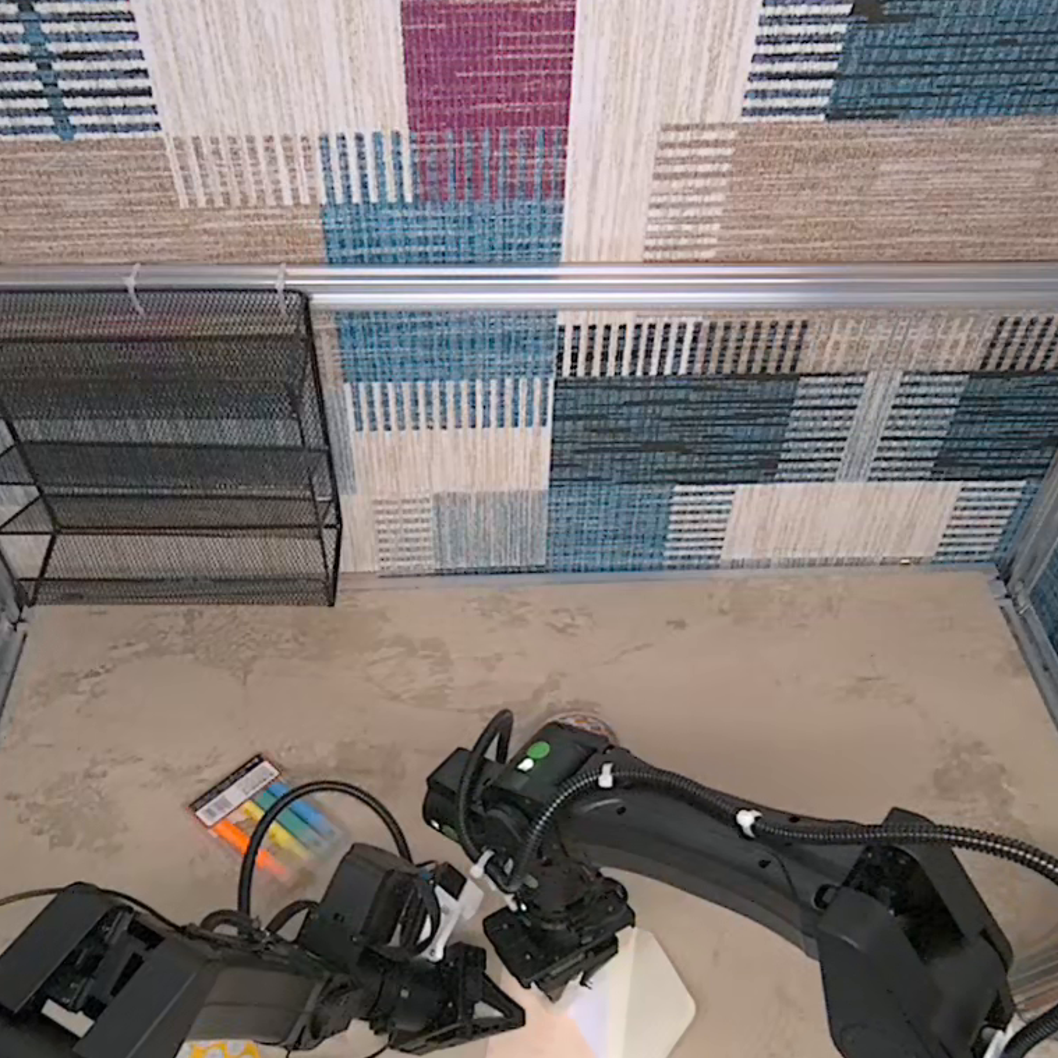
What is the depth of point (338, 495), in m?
1.127
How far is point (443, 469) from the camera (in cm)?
115.2
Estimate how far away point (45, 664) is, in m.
1.169
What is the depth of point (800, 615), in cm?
119.0
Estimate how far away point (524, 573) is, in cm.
126.4
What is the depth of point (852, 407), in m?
1.100
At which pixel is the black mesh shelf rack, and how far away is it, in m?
(119, 446), 1.112 m
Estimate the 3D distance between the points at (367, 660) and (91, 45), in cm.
60.6
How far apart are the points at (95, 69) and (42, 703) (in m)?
0.606
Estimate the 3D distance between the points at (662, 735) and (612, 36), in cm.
61.8
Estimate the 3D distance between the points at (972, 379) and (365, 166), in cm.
63.7
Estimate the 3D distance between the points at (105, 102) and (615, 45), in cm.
40.3
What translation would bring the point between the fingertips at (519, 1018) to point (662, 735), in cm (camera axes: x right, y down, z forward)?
15.4, -23.1, 18.4
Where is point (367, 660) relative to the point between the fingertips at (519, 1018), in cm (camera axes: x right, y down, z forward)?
-15.6, -31.0, 26.1
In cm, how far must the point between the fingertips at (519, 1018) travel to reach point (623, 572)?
56.8
